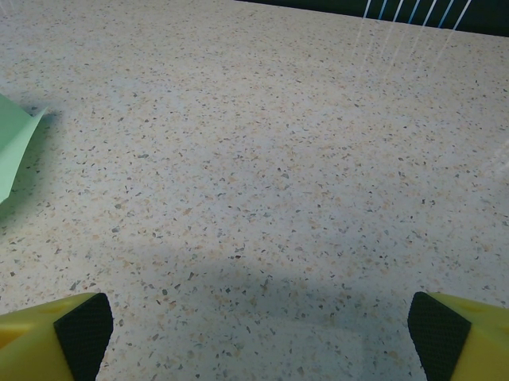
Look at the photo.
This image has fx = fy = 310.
**Question:** Do you know how far the fingertips are from the paper plane at (x=14, y=146) in m?
**Answer:** Around 0.226 meters, I'd say.

